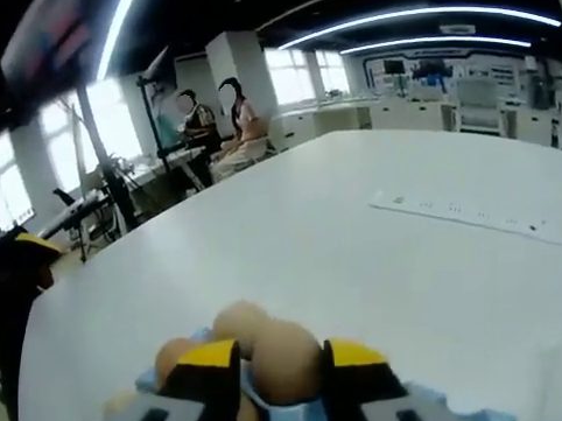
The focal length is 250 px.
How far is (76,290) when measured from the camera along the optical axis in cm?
30.5

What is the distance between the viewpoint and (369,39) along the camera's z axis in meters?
4.79

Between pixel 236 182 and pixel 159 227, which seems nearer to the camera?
pixel 159 227

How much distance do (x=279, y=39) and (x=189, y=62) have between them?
1.98m

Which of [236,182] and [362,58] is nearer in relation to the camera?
[236,182]

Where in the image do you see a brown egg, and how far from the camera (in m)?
(287,362), 0.099 m

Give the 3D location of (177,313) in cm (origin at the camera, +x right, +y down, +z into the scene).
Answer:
(-10.6, 10.4, 21.9)

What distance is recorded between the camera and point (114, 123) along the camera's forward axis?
11.097ft

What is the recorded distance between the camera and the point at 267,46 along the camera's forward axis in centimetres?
467.2

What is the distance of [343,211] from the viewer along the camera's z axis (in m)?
0.33

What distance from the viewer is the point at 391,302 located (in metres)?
0.17

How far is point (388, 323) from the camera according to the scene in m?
0.15

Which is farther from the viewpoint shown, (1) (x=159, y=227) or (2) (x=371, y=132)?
(2) (x=371, y=132)

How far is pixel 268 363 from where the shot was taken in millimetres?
101

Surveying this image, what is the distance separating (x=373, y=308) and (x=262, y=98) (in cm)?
442.5

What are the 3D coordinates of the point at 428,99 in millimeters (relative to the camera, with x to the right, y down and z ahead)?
(1464, -1141, 1951)

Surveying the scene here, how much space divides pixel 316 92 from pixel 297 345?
6323 millimetres

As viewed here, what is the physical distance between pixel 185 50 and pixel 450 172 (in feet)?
16.52
